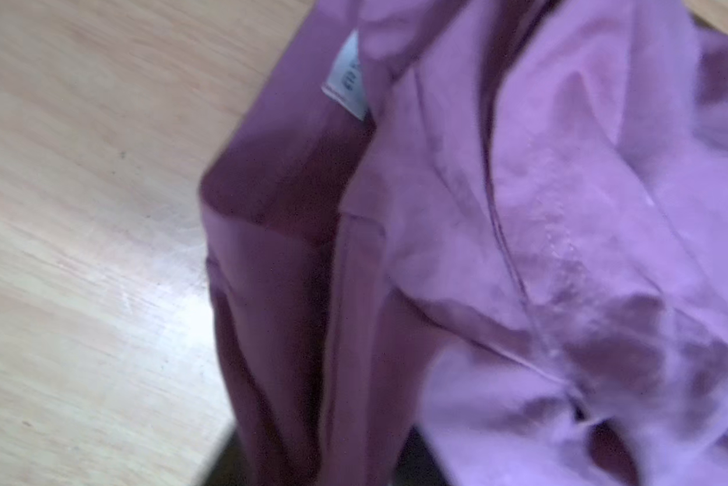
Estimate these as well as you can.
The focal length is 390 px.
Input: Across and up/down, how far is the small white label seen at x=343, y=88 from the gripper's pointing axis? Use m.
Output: 0.01 to the right, then 0.06 up
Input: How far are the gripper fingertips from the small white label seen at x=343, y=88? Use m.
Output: 0.09
